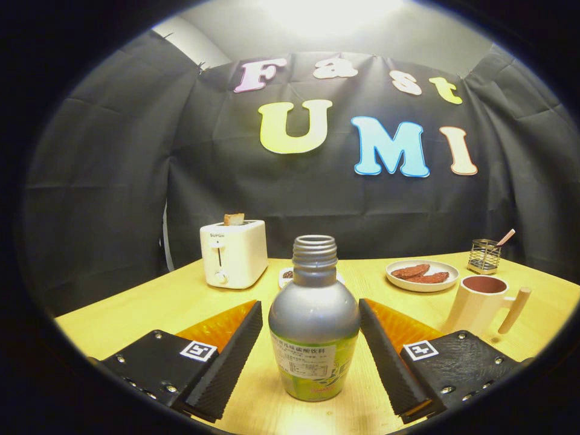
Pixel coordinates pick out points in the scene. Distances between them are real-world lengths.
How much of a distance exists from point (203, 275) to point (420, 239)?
0.770m

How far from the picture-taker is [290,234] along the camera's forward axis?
71.2cm

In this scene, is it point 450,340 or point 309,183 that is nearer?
point 450,340

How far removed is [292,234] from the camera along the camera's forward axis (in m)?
0.711

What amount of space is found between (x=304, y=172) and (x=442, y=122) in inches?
30.93

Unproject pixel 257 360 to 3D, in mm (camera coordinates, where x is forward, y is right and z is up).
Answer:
(177, -47, -197)

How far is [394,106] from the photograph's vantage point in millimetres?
685

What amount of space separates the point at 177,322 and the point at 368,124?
3.044 ft

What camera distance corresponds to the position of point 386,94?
0.691m

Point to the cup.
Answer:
(479, 304)

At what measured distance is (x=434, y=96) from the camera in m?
0.665

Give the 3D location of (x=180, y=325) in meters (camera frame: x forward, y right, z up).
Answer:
(0.239, -0.184, -0.194)

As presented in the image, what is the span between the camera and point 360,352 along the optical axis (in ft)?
0.594

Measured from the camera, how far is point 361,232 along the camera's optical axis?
0.673m

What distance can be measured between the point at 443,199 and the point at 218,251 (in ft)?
2.764

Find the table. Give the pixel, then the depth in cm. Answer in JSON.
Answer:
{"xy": [161, 302], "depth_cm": 31.1}

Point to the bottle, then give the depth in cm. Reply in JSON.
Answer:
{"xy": [313, 320], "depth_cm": 9.9}

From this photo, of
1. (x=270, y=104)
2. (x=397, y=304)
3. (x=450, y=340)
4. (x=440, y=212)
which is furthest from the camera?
(x=270, y=104)

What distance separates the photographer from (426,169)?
65.6 cm

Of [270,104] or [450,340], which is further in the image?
[270,104]
